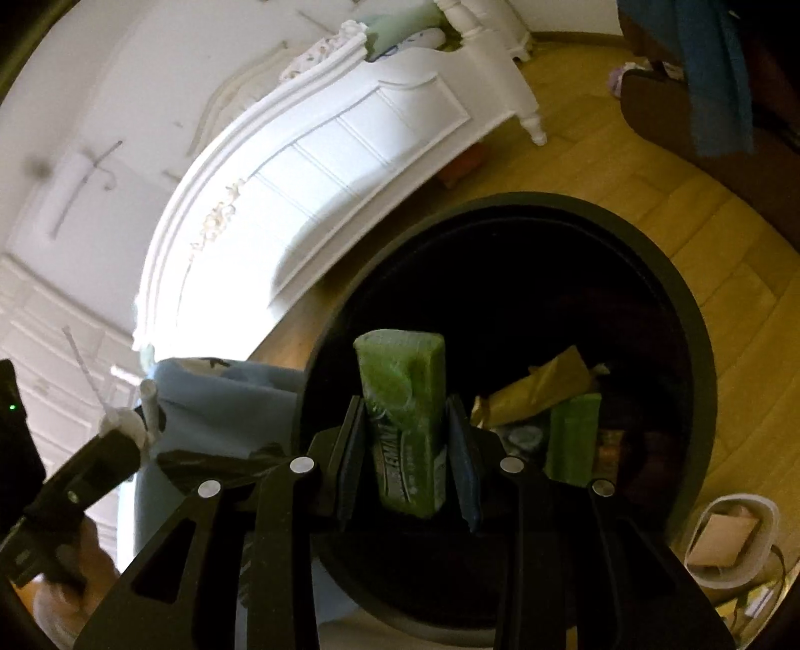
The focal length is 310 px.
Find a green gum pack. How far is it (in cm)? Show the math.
Location: (405, 420)
Opposite edges: (370, 425), (444, 422)
Span in pixels = sqrt((444 - 370)^2 + (425 - 422)^2) = 74 px
Actual span: about 2.6 cm
Depth = focal length * actual span / span in pixels = 310 * 2.6 / 74 = 10.9 cm
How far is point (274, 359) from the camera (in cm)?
127.7
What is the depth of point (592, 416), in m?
0.279
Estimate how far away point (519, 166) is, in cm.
83.0
